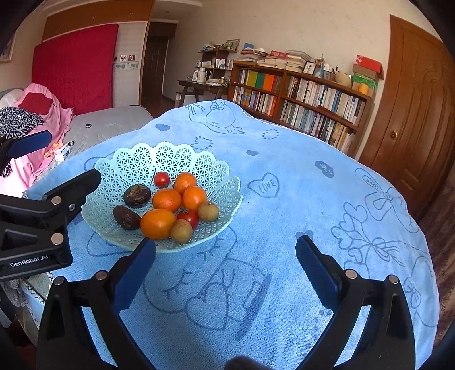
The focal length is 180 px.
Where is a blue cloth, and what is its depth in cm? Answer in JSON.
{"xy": [239, 293], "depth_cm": 16.3}
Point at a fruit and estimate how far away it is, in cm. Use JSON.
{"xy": [157, 222], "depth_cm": 18.2}
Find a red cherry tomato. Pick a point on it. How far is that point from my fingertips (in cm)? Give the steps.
Where the fingertips would meet: pixel (227, 235), depth: about 12.9 cm
Red cherry tomato: pixel (188, 215), depth: about 20.6 cm
Forward = object depth - fingertip depth = 20.6 - 12.9 = 7.7 cm
Right of the fingertips: about -4.6 cm
Down from the fingertips: about -0.3 cm
Straight-line distance = sqrt(forward^2 + right^2 + down^2) = sqrt(7.7^2 + (-4.6)^2 + (-0.3)^2) = 9.0 cm
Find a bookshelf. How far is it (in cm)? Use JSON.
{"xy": [278, 98], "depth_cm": 149.6}
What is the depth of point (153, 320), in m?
0.122
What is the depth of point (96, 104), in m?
2.227
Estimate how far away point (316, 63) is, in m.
1.072
